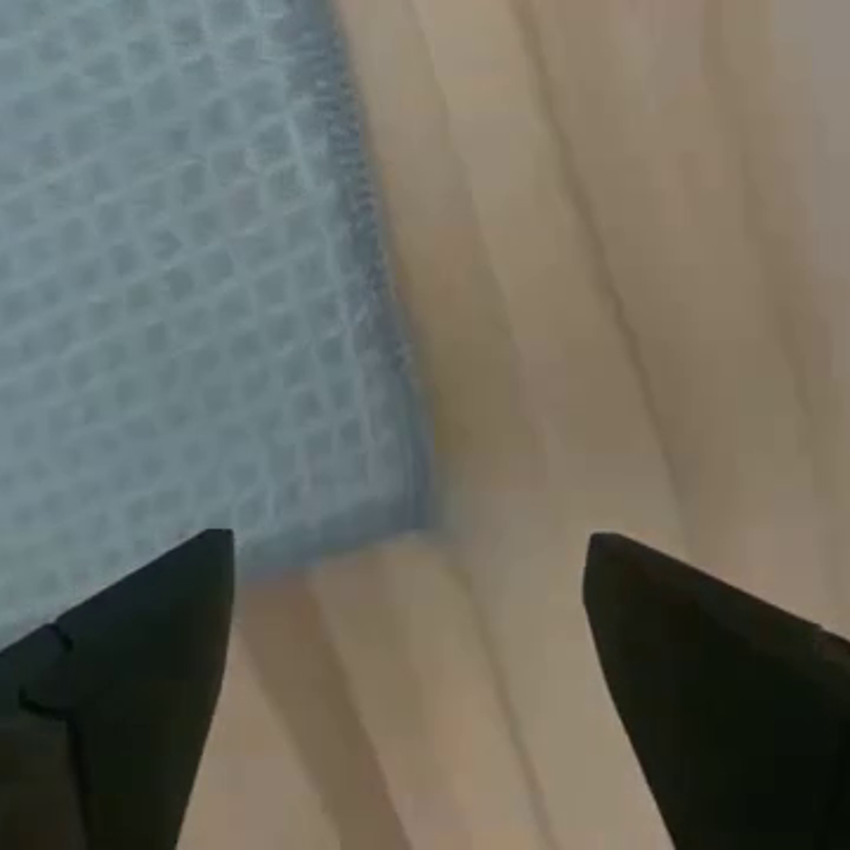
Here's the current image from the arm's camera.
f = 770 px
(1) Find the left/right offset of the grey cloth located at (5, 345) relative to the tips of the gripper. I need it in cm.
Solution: left 7.3
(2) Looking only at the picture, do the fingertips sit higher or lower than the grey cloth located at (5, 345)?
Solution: lower
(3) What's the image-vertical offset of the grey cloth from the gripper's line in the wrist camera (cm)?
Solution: up 2.2
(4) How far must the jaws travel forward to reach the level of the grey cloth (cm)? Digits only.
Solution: 3.6
